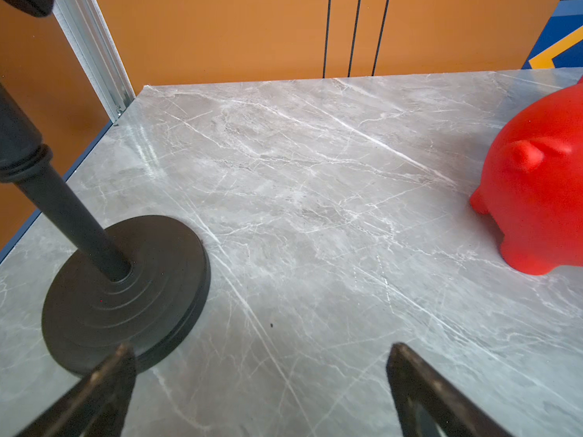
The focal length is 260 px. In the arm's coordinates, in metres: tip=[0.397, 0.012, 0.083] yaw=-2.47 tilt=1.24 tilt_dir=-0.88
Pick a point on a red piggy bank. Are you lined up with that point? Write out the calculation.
Red piggy bank: at (566, 189)
Where the gripper would land, going straight down: (272, 401)
Error right in the image ~ 0.159 m
Error up in the image ~ 0.072 m
Image right, in the arm's axes = (cos(yaw), sin(yaw)) = (cos(-2.47), sin(-2.47)) = (-0.783, -0.622)
Image up, in the arm's axes = (-sin(yaw), cos(yaw)) = (0.622, -0.783)
Move = error right * image right + error up * image up = 0.159 * (-0.783, -0.622) + 0.072 * (0.622, -0.783) = (-0.080, -0.155) m
New position = tip + move = (0.397, 0.012) + (-0.080, -0.155) = (0.317, -0.143) m
Distance to move = sqrt((-0.080)**2 + (-0.155)**2) = 0.174 m
Lined up (within 0.02 m)? 0.174 >= 0.02, so no
